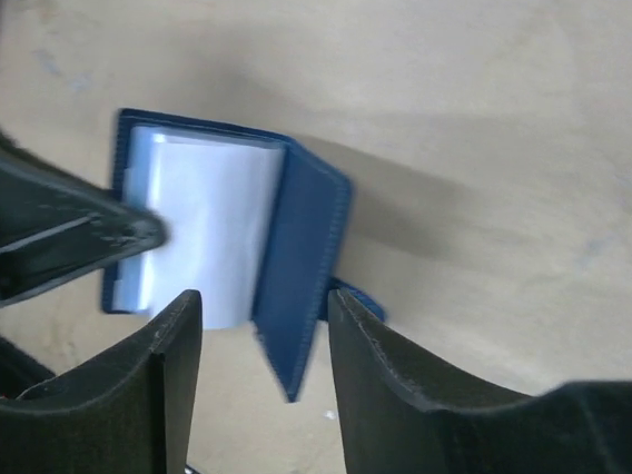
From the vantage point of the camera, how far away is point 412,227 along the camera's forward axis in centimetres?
25.1

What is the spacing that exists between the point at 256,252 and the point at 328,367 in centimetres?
8.5

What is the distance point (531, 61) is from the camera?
0.722ft

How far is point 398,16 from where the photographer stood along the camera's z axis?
24.1 cm

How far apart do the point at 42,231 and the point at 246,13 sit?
0.167 metres

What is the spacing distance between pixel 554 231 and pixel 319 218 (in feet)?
0.346

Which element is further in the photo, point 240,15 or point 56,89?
point 56,89

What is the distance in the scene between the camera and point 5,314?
0.427 meters

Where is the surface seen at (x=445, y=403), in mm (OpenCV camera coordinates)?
(17, 23, 67)

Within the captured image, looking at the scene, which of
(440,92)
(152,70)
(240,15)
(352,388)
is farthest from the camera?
(152,70)

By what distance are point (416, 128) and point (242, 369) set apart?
18.3cm

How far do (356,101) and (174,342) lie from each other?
0.187 metres

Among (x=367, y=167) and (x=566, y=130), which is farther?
(x=367, y=167)

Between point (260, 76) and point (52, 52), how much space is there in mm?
191

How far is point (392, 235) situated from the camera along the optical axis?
0.841 ft

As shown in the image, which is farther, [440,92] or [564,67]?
[440,92]

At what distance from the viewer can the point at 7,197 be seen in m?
0.194

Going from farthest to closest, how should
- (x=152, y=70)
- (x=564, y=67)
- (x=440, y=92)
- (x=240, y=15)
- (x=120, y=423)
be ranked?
(x=152, y=70) > (x=240, y=15) > (x=440, y=92) > (x=564, y=67) > (x=120, y=423)

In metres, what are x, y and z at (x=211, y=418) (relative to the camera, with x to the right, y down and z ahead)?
(-0.073, 0.127, 0.327)

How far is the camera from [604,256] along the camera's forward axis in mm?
217

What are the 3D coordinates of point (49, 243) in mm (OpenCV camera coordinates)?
(-120, 3, 206)

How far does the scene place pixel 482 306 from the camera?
24.1 cm

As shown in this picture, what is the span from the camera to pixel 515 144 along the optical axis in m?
0.227
